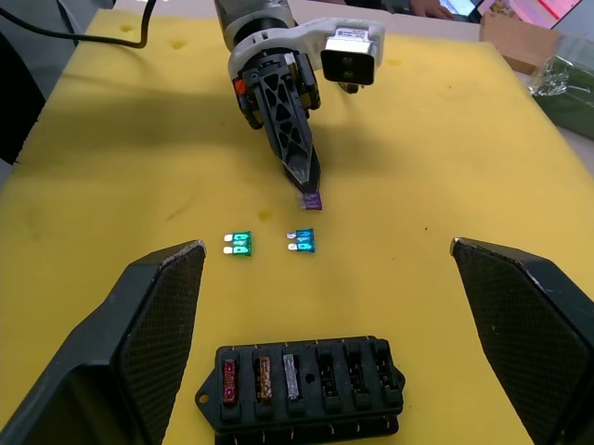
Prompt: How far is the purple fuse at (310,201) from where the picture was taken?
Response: Estimated at 0.274 meters.

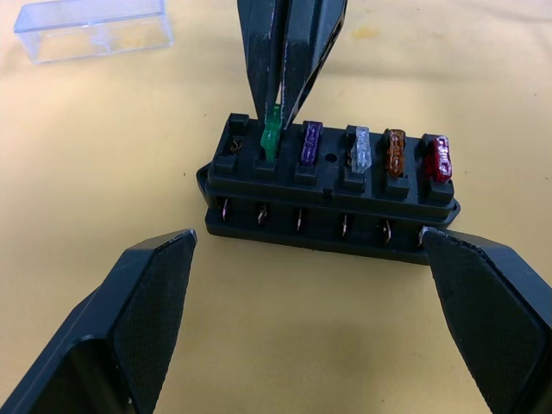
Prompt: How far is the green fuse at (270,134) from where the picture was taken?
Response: Estimated at 0.121 meters.

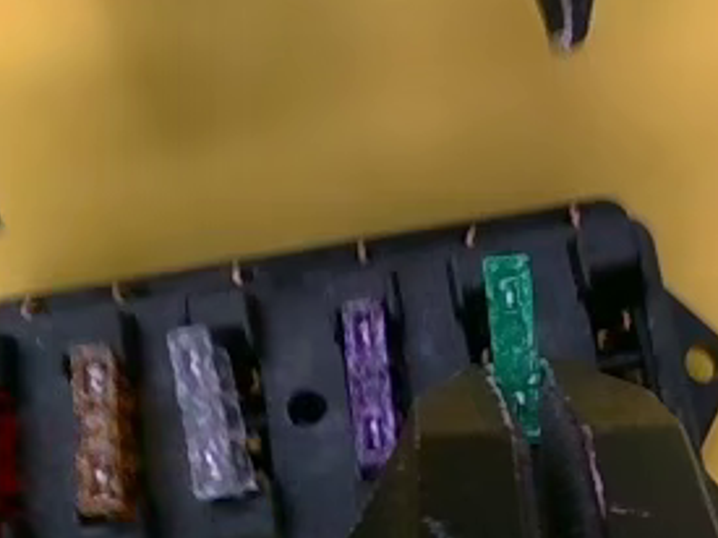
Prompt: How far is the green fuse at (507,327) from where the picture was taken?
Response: Estimated at 0.108 meters.

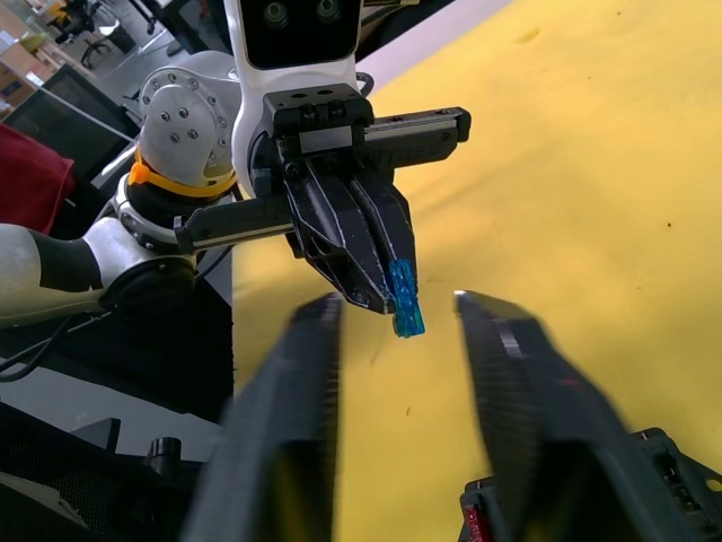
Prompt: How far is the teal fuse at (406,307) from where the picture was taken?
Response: Estimated at 0.103 meters.

